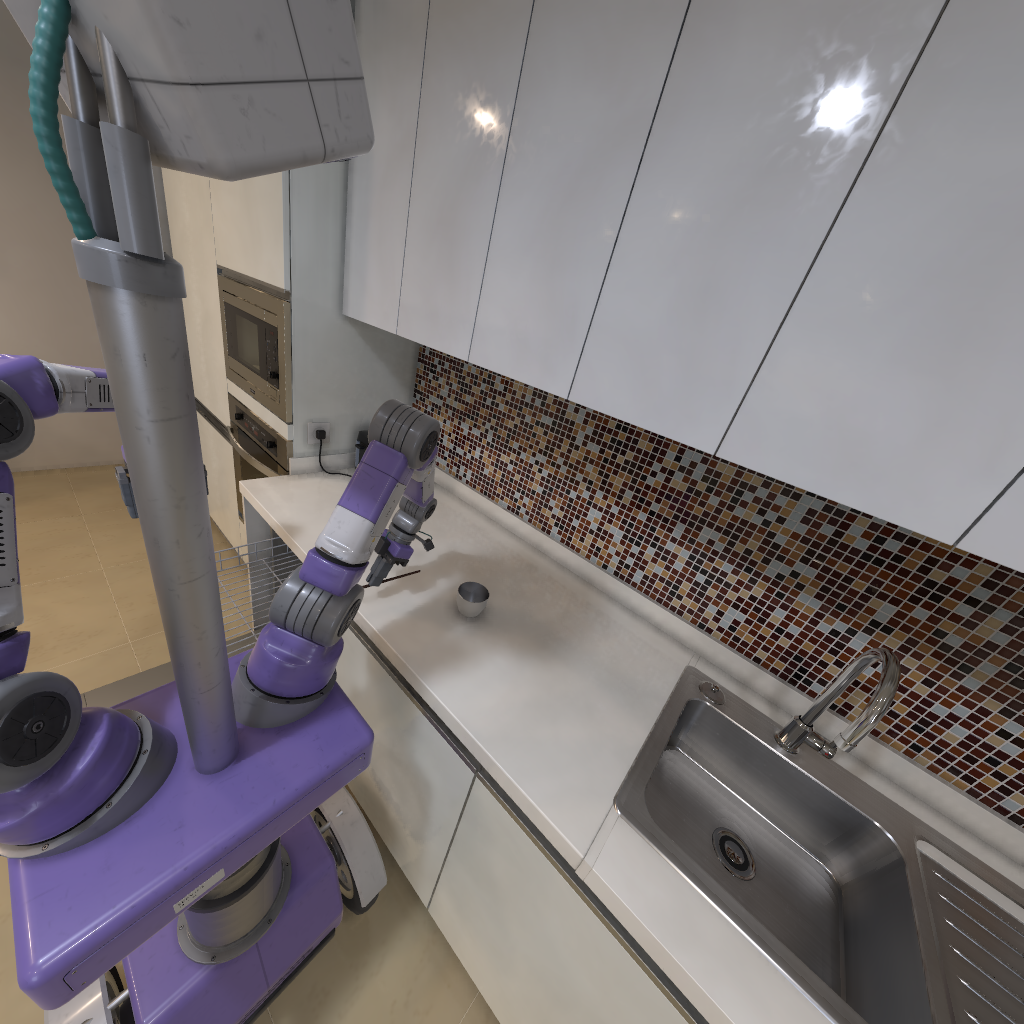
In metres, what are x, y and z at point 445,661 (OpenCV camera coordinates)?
(-0.153, 0.343, 0.861)

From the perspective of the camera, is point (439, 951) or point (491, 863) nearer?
point (491, 863)

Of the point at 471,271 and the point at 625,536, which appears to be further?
the point at 625,536

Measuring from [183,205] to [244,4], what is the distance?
6.672ft

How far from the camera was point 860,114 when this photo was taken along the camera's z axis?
19.15 inches

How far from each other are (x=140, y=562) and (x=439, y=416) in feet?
6.00

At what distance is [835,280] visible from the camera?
1.744ft

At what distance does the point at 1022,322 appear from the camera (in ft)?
1.45

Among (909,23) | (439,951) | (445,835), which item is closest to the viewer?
(909,23)

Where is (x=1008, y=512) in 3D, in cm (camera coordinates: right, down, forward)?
(63.1, 0.1, 47.7)

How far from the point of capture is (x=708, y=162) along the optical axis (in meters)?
0.59

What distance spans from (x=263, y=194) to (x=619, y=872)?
185.0 cm

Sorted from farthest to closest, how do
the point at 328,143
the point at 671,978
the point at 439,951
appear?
the point at 439,951 > the point at 671,978 > the point at 328,143

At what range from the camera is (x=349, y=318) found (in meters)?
1.34

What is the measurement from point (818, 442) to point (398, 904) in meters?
1.60

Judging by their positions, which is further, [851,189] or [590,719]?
[590,719]

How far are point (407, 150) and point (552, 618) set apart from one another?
131.2 centimetres

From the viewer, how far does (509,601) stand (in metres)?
1.10

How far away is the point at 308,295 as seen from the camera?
1214 millimetres

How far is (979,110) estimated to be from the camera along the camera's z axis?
430 mm

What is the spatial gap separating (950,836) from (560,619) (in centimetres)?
91.4

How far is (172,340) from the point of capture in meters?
0.29

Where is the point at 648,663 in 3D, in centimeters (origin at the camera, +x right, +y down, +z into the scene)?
(37.0, 41.1, 101.7)
